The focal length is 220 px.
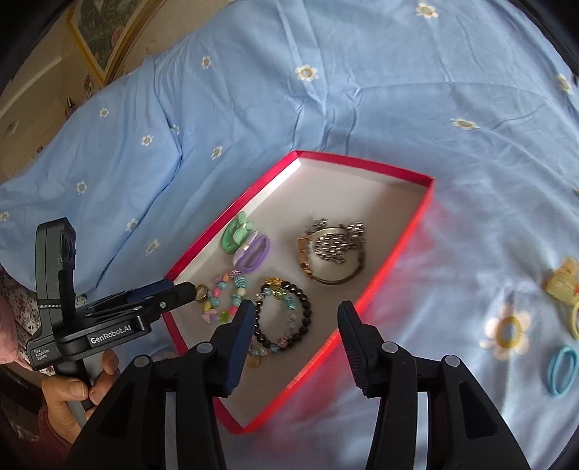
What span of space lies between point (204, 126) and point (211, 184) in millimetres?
280

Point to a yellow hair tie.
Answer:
(573, 321)

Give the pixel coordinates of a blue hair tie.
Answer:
(560, 369)

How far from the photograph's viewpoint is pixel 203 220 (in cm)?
36.6

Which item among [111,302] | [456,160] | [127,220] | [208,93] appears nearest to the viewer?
[111,302]

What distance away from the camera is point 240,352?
83 millimetres

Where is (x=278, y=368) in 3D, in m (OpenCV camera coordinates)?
(-0.012, 0.096, 0.160)

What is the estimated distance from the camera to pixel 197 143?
2.025 ft

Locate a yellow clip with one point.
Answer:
(562, 285)

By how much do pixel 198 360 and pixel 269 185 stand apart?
272 millimetres

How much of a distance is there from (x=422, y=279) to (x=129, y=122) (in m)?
0.971

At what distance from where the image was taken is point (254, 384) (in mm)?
157

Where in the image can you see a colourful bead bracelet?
(226, 296)

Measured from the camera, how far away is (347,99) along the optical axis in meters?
0.361

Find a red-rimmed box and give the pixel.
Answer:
(386,223)

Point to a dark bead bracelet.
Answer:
(282, 314)

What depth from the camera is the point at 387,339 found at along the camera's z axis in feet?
0.455

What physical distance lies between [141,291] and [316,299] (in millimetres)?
180

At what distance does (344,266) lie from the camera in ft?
0.646

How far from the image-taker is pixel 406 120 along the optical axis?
0.287 metres

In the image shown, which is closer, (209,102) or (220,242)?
(220,242)

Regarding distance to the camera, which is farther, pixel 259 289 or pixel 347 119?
pixel 347 119

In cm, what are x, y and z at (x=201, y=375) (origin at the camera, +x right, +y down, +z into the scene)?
(-3.1, 4.3, 6.1)
